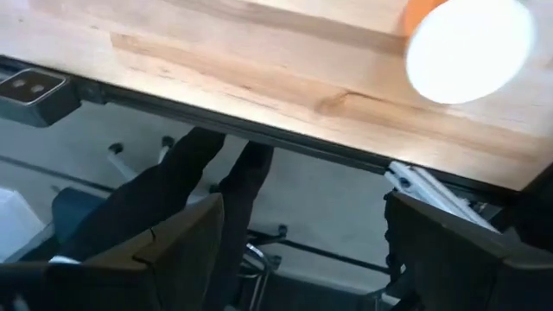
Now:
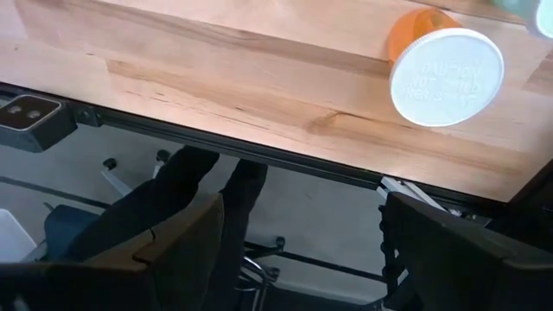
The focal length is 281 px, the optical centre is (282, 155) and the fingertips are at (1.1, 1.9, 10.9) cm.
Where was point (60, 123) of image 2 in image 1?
[63, 99]
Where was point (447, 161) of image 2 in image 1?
[459, 145]
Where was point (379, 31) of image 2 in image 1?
[393, 4]
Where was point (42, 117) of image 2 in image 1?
[46, 92]
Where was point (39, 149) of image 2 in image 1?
[43, 125]
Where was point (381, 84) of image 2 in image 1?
[394, 62]
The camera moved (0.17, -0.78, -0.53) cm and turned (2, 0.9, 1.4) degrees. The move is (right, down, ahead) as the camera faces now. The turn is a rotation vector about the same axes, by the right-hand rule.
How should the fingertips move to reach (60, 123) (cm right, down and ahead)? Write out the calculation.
Same point in image 1: (63, 99)
Lens distortion: small
Corrected for the turn = (63, 99) rotated by (-2, -0.9, -1.4) degrees = (56, 114)
Disparity in y = 114 − 123 = -9 px, too small to triangulate
Depth by eye ≈ 25.2 cm
Right of the camera ≈ -20.2 cm
Down from the camera ≈ -2.9 cm
Offset = (right, down, depth) − fingertips = (-20.2, -2.9, 25.2) − (1.1, 1.9, 10.9) = (-21.3, -4.8, 14.3) cm
Between the fingers? no
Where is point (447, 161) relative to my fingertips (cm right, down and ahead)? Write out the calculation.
Same point in image 1: (459, 145)
Lens distortion: small
Corrected for the turn = (459, 145) rotated by (-2, -0.9, -1.4) degrees = (453, 151)
Disparity in y = 151 − 161 = -10 px
Pixels from centre = 151 − 155 = -4 px
Depth = (focal length × move down − pixels from centre × move ahead) ÷ disparity = (281 × (-0.78) − (-4) × (-0.53)) ÷ (-10) = (-219.18 − 2.12) ÷ (-10) = -221.3 ÷ (-10) = 22.1 cm
Right of the camera = (x − centre x) × depth ÷ focal length = (447 − 282) × 22.1 ÷ 281 = 13.0 cm
Down from the camera = (y − centre y) × depth ÷ focal length = (161 − 155) × 22.1 ÷ 281 = 0.5 cm
Offset = (right, down, depth) − fingertips = (13.0, 0.5, 22.1) − (1.1, 1.9, 10.9) = (11.9, -1.4, 11.2) cm
Between the fingers? no
